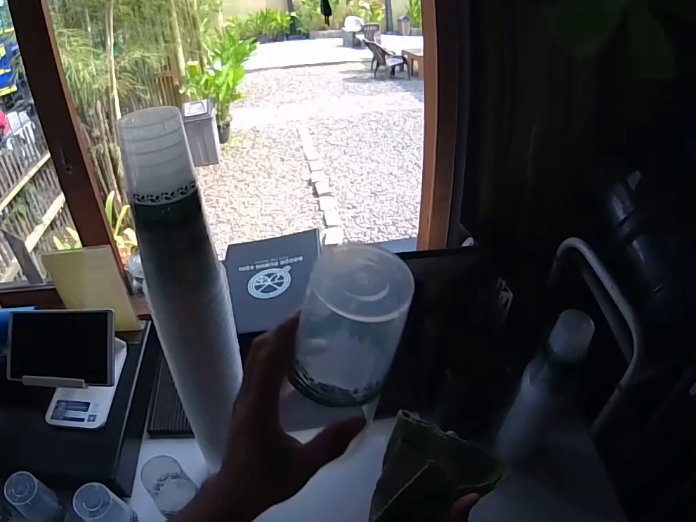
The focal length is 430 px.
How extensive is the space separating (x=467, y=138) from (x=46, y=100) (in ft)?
2.682

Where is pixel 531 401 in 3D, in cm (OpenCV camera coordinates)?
(28.9, 21.0, 59.4)

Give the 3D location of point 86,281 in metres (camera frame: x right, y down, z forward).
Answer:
(-0.534, 0.049, 0.773)

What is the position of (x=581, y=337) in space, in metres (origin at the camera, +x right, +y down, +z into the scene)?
(0.322, 0.102, 0.518)

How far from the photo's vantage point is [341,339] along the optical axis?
327mm

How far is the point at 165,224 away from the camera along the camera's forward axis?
359 mm

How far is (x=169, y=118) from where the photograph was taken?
315 mm

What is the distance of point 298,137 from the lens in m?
4.934

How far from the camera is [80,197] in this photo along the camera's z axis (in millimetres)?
782

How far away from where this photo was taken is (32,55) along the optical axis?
0.582 m

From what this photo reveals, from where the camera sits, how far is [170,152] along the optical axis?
0.328 metres

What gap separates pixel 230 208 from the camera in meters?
3.668

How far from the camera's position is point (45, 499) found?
452 millimetres
